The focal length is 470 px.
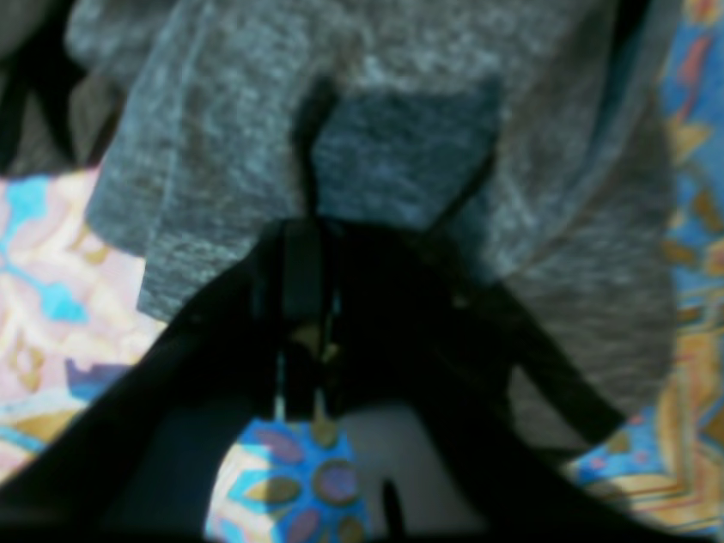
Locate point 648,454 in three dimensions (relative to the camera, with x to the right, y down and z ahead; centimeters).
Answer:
(10.0, 6.5, 17.8)

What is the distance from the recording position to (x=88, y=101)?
11.6 centimetres

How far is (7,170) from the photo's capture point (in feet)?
0.385

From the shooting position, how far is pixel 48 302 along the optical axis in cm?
14.3

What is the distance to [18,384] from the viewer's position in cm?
15.0

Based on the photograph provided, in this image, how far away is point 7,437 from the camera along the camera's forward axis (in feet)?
0.507

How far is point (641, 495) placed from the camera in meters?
0.182

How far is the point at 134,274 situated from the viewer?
14.1 centimetres

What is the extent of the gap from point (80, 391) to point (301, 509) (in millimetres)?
92

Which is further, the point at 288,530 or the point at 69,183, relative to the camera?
the point at 288,530

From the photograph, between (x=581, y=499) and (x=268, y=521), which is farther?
(x=268, y=521)

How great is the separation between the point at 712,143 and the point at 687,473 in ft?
0.376

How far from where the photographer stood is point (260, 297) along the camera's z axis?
0.291ft

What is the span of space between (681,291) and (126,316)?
7.03 inches

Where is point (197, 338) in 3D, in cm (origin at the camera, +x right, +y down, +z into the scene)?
(-2.8, 1.1, 7.5)

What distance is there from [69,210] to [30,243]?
0.019 metres

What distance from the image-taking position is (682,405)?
173 mm

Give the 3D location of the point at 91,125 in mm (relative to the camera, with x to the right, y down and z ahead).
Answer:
(-73, -40, 118)

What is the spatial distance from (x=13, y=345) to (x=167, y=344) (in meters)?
0.115

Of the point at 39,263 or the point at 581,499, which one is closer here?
the point at 581,499

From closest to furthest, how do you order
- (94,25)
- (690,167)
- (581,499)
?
(581,499) → (94,25) → (690,167)

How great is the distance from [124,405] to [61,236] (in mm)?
102

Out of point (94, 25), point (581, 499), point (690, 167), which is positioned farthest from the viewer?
point (690, 167)
